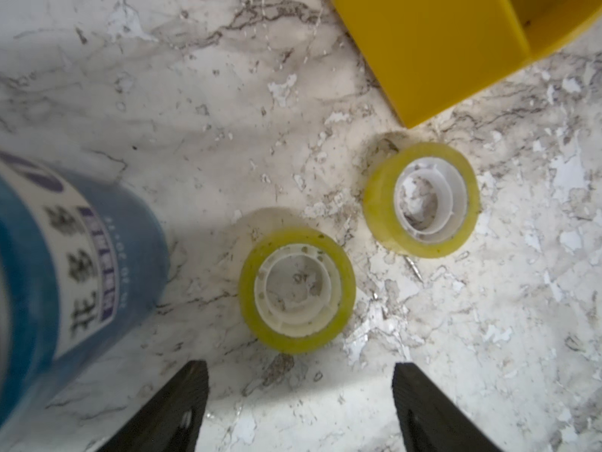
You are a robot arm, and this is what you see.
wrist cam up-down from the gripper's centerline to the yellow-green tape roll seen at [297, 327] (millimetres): up 5
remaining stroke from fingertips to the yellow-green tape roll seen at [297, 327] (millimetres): 17
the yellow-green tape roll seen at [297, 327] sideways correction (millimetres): left 1
